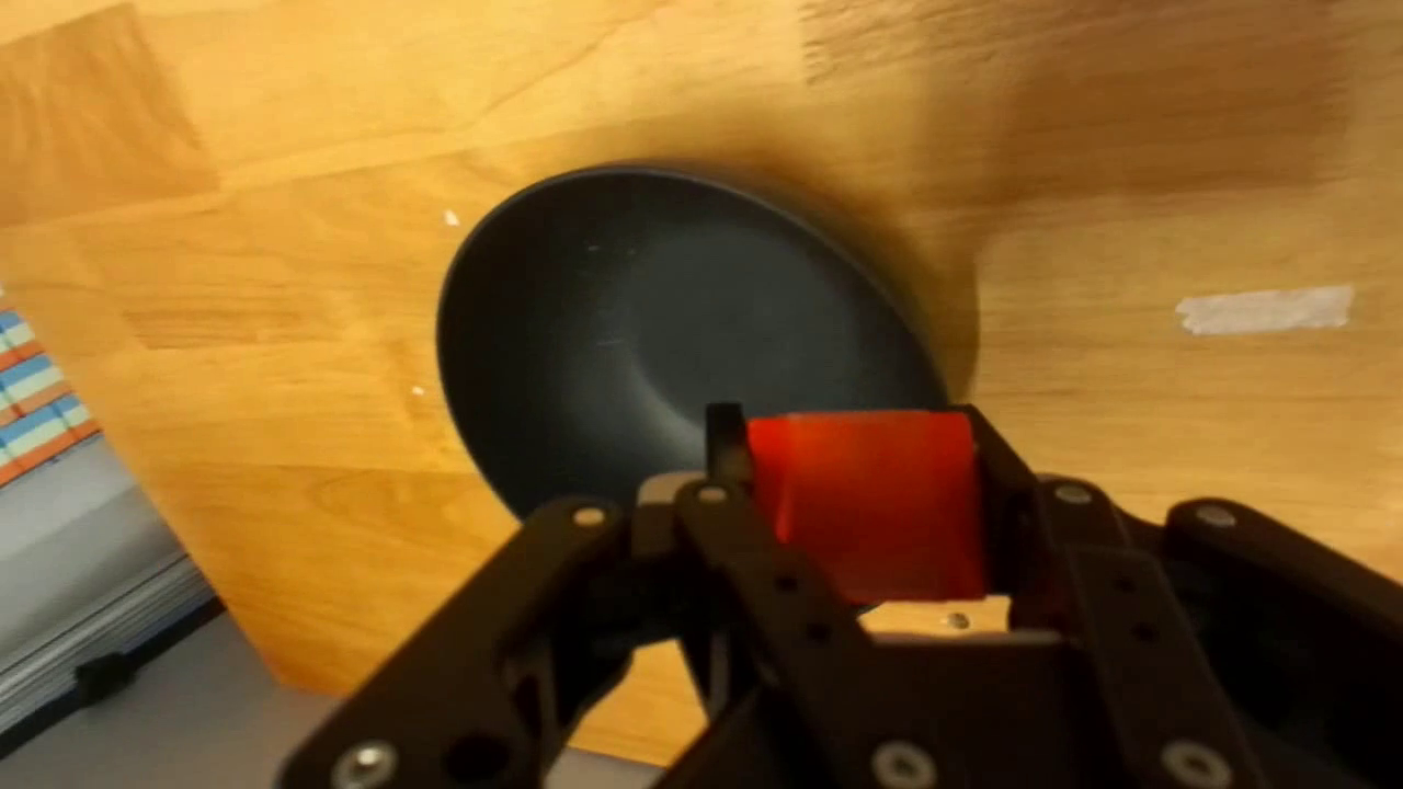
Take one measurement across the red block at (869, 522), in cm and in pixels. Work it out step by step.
Real size ~ 3.5 cm
Endpoints: (864, 412), (873, 604)
Apparent size = sqrt((873 - 864)**2 + (604 - 412)**2) = 192 px
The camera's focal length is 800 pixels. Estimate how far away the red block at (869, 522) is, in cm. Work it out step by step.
Depth = focal length * real size / apparent size = 800 * 3.5 / 192 = 14.6 cm
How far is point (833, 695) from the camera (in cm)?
7.6
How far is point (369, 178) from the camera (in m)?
0.325
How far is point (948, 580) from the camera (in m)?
0.138
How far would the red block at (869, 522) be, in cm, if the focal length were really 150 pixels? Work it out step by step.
Depth = focal length * real size / apparent size = 150 * 3.5 / 192 = 2.7 cm
